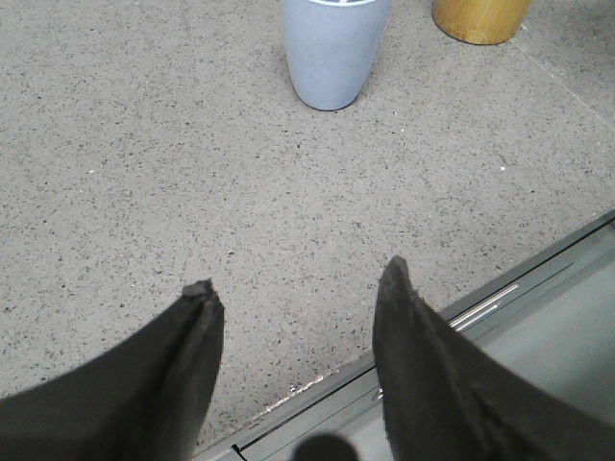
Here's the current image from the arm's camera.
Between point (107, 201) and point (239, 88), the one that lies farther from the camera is point (239, 88).
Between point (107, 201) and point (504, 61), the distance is 35.5 cm.
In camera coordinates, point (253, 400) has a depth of 26.7 cm.
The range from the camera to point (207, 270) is 30.9 cm.
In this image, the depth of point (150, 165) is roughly 35.2 cm.
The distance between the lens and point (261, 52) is 42.4 cm.
